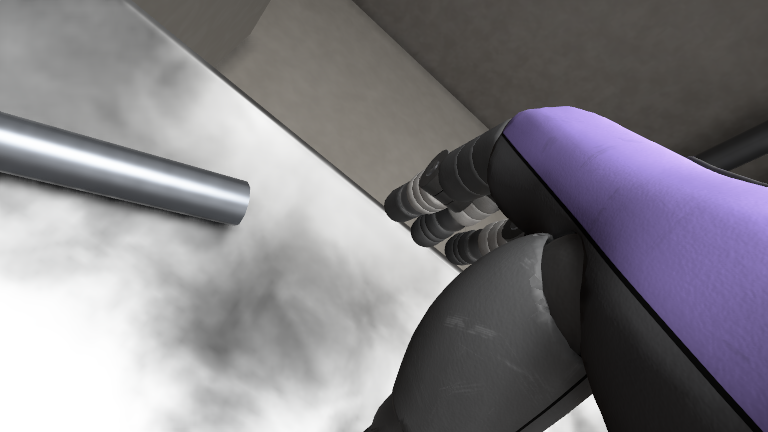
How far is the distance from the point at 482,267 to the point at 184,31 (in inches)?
36.59

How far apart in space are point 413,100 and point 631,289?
1.881 metres

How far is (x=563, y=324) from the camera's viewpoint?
7.8cm

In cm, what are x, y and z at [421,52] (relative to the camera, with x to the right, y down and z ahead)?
(14.8, -64.7, 198.8)

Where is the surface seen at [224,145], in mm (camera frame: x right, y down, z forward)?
(-83, -37, 260)

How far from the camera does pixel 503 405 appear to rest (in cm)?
8.2

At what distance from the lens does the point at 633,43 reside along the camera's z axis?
172.2cm

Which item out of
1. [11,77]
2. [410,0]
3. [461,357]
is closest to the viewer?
[461,357]

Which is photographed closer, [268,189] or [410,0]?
[268,189]

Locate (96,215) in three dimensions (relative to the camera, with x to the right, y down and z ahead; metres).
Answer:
(-0.119, 0.000, 0.208)

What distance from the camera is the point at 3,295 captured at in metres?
0.177

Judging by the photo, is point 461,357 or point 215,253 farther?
point 215,253

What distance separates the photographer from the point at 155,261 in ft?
0.702

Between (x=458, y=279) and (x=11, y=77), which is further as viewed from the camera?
(x=11, y=77)

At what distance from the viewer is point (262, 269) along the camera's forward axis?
0.243 meters

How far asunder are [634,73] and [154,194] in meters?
1.929

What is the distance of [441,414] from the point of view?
88 mm

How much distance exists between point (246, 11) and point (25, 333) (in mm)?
1181

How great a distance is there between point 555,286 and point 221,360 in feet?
0.565

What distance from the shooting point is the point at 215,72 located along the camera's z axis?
0.279 m

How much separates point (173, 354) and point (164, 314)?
17 mm

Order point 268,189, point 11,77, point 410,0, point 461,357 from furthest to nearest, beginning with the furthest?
point 410,0, point 268,189, point 11,77, point 461,357

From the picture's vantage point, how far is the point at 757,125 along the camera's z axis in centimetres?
165.4
